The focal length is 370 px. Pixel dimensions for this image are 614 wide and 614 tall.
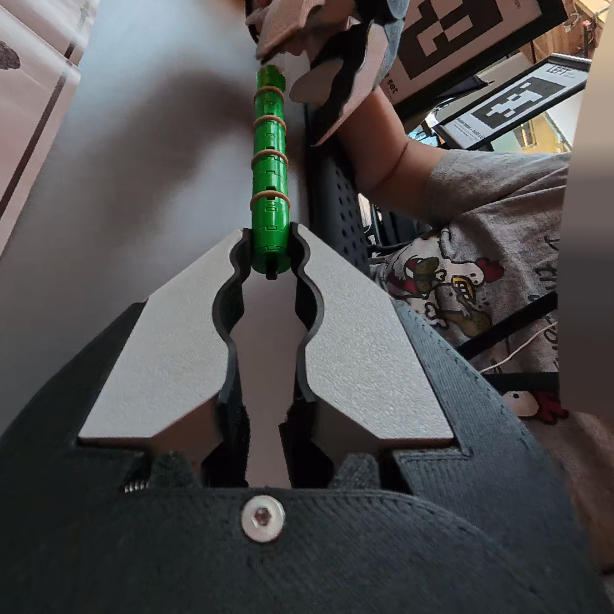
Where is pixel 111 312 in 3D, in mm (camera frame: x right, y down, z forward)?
(-79, 1, 142)

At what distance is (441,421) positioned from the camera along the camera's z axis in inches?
2.83

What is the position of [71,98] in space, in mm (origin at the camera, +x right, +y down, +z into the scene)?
(-98, -87, 134)

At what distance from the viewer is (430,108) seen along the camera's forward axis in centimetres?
108.9

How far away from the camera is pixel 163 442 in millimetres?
66

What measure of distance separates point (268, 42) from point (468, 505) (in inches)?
7.63

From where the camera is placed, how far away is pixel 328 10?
218 mm

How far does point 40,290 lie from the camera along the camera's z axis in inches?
4.72

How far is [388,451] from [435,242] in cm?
39.5

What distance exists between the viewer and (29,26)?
0.132 metres

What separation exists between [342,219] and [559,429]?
0.799 ft

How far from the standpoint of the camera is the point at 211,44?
0.273m

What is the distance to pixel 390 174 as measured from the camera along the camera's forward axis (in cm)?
45.9

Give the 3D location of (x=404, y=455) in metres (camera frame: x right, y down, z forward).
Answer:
(0.016, 0.024, 0.067)

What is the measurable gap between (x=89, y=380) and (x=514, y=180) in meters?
0.442

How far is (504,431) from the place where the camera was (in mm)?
72
